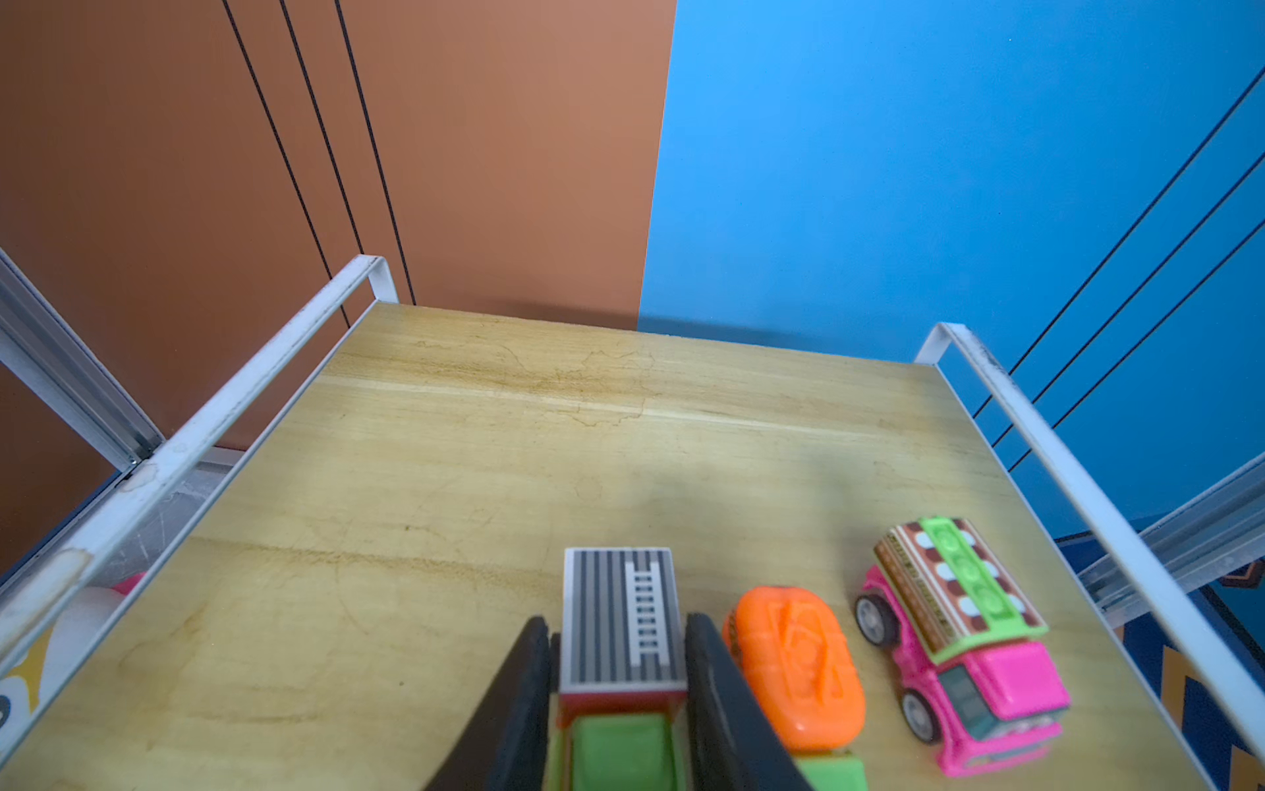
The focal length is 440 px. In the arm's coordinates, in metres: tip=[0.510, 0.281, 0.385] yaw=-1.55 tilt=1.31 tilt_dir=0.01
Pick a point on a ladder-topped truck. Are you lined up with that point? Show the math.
Ladder-topped truck: pixel (620, 588)
Going straight down, the gripper lands at: (621, 639)
Gap right in the image ~ 0.000 m
Gap up in the image ~ 0.009 m
Image right, in the arm's axes = (cos(yaw), sin(yaw)) = (cos(-1.55), sin(-1.55)) = (0.021, -1.000)
Image up, in the arm's axes = (-sin(yaw), cos(yaw)) = (1.000, 0.021)
Move = gap right * image right + gap up * image up = 0.000 * (0.021, -1.000) + 0.009 * (1.000, 0.021) = (0.009, 0.000) m
Target = tip + move = (0.510, 0.281) + (0.009, 0.000) = (0.519, 0.281) m
Length of the move = sqrt(0.009**2 + 0.000**2) = 0.009 m
Lined up (within 0.02 m)? 0.009 < 0.02, so yes
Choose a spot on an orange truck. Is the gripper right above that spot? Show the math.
Orange truck: pixel (796, 672)
Going straight down, the gripper lands at: (621, 639)
Gap right in the image ~ 0.037 m
Gap up in the image ~ -0.005 m
Image right, in the arm's axes = (cos(yaw), sin(yaw)) = (cos(-1.55), sin(-1.55)) = (0.021, -1.000)
Image up, in the arm's axes = (-sin(yaw), cos(yaw)) = (1.000, 0.021)
Move = gap right * image right + gap up * image up = 0.037 * (0.021, -1.000) + (-0.005) * (1.000, 0.021) = (-0.004, -0.037) m
Target = tip + move = (0.510, 0.281) + (-0.004, -0.037) = (0.506, 0.244) m
Length of the move = sqrt((-0.004)**2 + (-0.037)**2) = 0.037 m
Lined up (within 0.02 m)? 0.037 >= 0.02, so no
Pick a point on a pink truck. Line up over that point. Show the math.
Pink truck: pixel (965, 644)
Going straight down, the gripper lands at: (621, 639)
Gap right in the image ~ 0.082 m
Gap up in the image ~ 0.004 m
Image right, in the arm's axes = (cos(yaw), sin(yaw)) = (cos(-1.55), sin(-1.55)) = (0.021, -1.000)
Image up, in the arm's axes = (-sin(yaw), cos(yaw)) = (1.000, 0.021)
Move = gap right * image right + gap up * image up = 0.082 * (0.021, -1.000) + 0.004 * (1.000, 0.021) = (0.006, -0.082) m
Target = tip + move = (0.510, 0.281) + (0.006, -0.082) = (0.516, 0.199) m
Length of the move = sqrt(0.006**2 + (-0.082)**2) = 0.082 m
Lined up already (within 0.02 m)? 0.082 >= 0.02, so no
